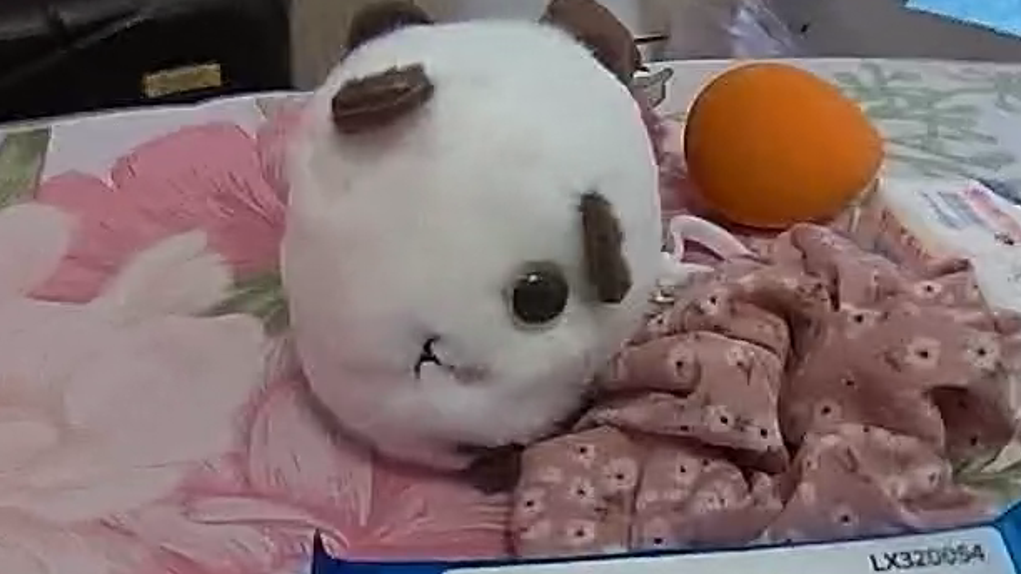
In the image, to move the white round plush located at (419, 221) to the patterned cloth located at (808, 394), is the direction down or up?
Down.
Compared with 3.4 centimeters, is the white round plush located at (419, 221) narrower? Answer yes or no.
No.
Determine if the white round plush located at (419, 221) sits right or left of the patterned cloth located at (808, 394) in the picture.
Left.
